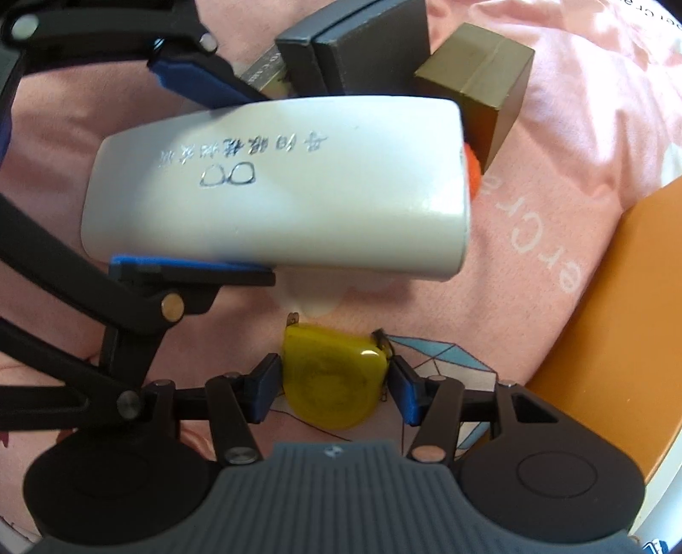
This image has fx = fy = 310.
depth at point (340,25): 3.8 in
range to point (420,141): 3.4 in
3D dist point (340,25) to point (546,413): 5.9 in
d(point (420,141), point (322,115)): 1.3 in
point (244,434)/point (524,294) closer to camera: point (244,434)
point (546,413) camera depth: 2.6 in
